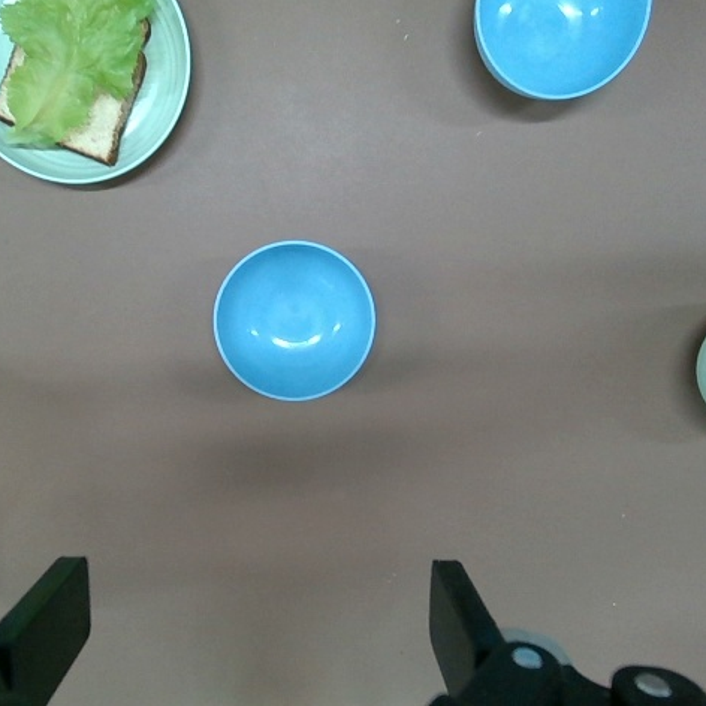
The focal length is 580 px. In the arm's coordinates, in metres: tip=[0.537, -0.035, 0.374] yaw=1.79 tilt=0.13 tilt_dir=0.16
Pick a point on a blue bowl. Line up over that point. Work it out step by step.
Blue bowl: at (292, 305)
Going straight down, the gripper lands at: (290, 335)
Gap right in the image ≈ 0.002 m
Gap up in the image ≈ 0.026 m
Image right, in the arm's axes = (cos(yaw), sin(yaw)) = (cos(1.79), sin(1.79)) = (-0.217, 0.976)
Image up, in the arm's axes = (-sin(yaw), cos(yaw)) = (-0.976, -0.217)
Move = gap right · image right + gap up · image up = 0.002 · (-0.217, 0.976) + 0.026 · (-0.976, -0.217) = (-0.026, -0.004) m
Goal = tip + move = (0.537, -0.035) + (-0.026, -0.004) = (0.511, -0.039) m
Length of the move = √((-0.026)² + (-0.004)²) = 0.026 m
Lined up to begin with (within 0.02 m)? 0.026 ≥ 0.02, so no
